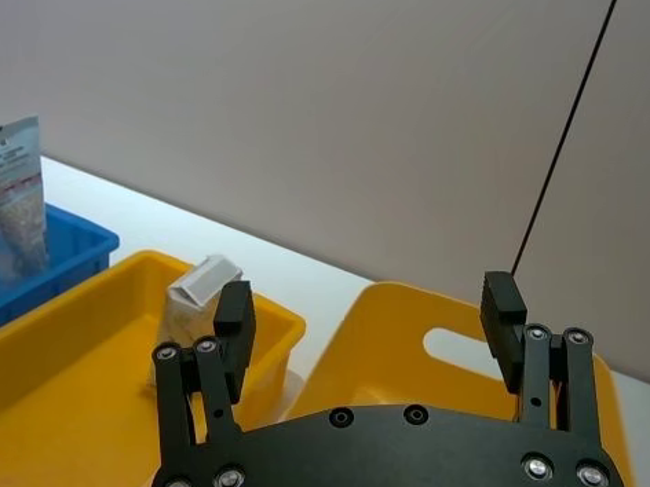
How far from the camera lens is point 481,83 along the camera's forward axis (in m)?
0.52

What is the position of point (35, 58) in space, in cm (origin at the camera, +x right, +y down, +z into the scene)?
(-38.9, -24.9, 72.2)

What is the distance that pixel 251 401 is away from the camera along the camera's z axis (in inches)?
16.43

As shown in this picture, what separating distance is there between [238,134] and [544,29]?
362mm

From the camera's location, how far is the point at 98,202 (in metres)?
0.71

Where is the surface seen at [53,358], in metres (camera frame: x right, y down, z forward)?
(-0.218, 0.092, 0.447)

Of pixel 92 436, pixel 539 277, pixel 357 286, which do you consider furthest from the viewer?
pixel 357 286

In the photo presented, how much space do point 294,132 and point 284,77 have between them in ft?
0.21

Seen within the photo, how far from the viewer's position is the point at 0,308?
423mm

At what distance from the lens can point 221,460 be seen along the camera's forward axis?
11.5 cm

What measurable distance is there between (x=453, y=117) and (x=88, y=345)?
409 mm

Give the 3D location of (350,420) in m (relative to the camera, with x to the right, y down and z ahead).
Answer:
(0.006, 0.039, 0.122)

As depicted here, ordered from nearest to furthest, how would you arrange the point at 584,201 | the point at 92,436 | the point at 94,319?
the point at 92,436, the point at 94,319, the point at 584,201

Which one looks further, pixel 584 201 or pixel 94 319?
pixel 584 201

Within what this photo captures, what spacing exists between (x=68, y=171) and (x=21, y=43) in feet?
0.59

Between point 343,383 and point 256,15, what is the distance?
0.40m

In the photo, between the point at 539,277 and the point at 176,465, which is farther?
the point at 539,277

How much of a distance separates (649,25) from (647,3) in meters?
0.02

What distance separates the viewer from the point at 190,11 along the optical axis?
60.7cm

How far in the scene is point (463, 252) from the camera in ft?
2.04

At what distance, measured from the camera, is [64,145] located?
0.77 meters

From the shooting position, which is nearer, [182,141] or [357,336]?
[357,336]

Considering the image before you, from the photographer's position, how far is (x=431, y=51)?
527mm
